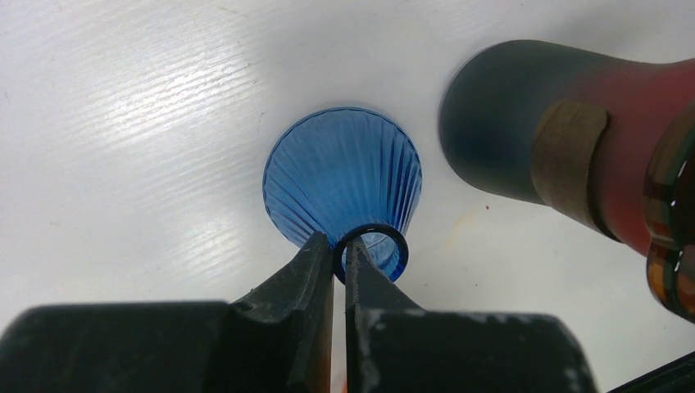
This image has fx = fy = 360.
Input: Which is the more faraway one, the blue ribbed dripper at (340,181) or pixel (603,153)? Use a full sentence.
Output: When the blue ribbed dripper at (340,181) and pixel (603,153) are compared by camera distance, the farther is the blue ribbed dripper at (340,181).
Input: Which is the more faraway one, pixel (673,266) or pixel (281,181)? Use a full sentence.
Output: When pixel (673,266) and pixel (281,181) are compared by camera distance, the farther is pixel (281,181).
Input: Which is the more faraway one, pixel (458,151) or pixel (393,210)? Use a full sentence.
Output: When pixel (458,151) and pixel (393,210) are compared by camera distance, the farther is pixel (458,151).
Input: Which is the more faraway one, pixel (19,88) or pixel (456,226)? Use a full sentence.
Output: When pixel (19,88) and pixel (456,226) are compared by camera distance, the farther is pixel (456,226).
